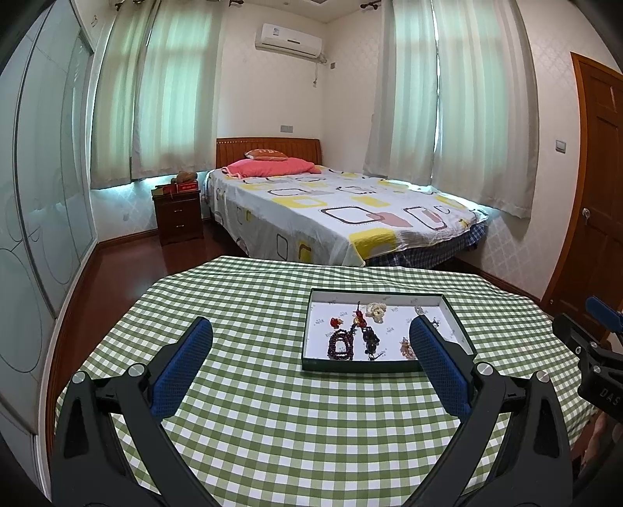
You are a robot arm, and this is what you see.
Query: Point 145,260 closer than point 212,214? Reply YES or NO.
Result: YES
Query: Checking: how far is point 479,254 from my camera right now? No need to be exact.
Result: Close to 1.6m.
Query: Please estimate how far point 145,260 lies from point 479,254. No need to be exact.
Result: Estimated: 2.8m.
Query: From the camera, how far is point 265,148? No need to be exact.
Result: It's 2.5m away.
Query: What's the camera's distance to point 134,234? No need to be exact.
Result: Maybe 2.0m.
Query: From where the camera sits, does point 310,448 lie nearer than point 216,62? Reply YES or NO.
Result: YES
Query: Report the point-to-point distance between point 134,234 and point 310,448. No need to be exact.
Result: It's about 2.6m.
